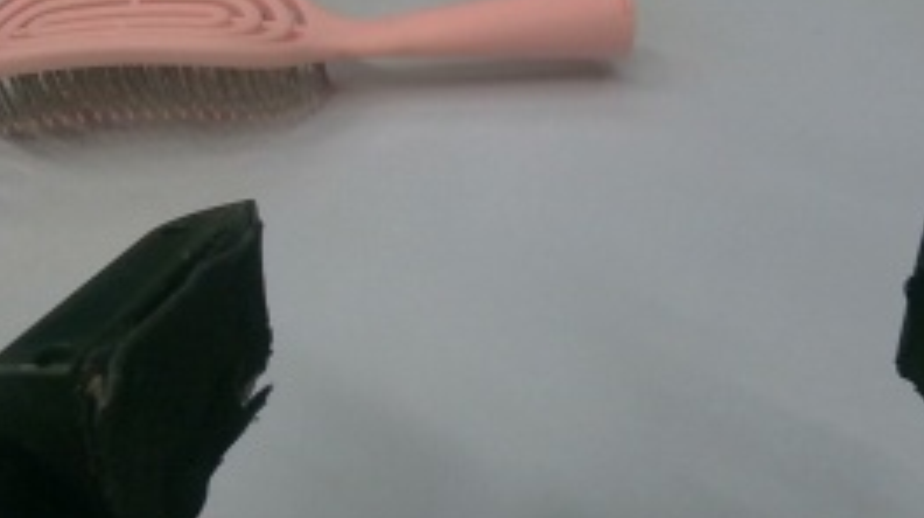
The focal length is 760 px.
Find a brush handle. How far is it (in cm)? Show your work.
Location: (565, 19)
Edges: (384, 58), (635, 10)
Size in pixels = sqrt((635 - 384)**2 + (58 - 10)**2) = 256 px
Real size ~ 8.4 cm
Depth = focal length * real size / size in pixels = 760 * 8.4 / 256 = 24.9 cm
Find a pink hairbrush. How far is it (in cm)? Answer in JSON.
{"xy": [138, 36], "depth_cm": 22.9}
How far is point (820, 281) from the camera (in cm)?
20.4
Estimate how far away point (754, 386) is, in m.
0.180
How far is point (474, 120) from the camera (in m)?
0.256
